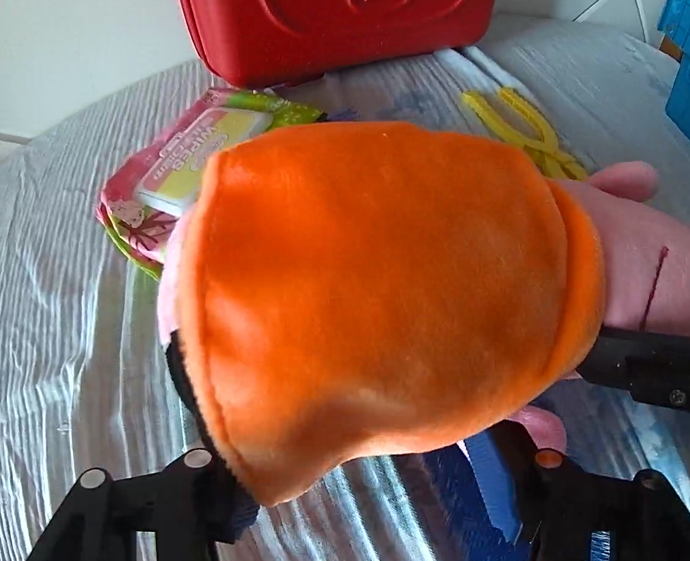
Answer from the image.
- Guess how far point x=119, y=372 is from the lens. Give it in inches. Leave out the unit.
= 7.0
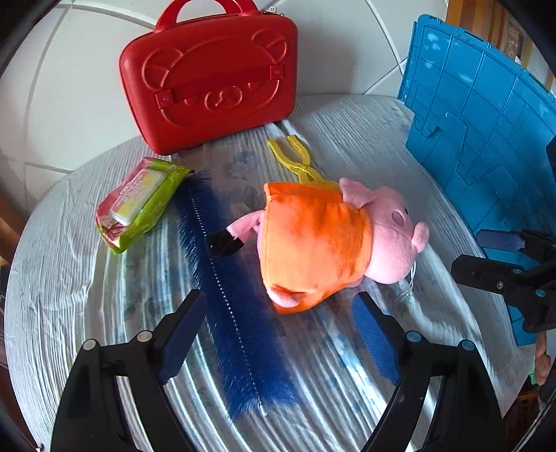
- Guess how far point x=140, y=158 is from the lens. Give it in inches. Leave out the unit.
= 13.5
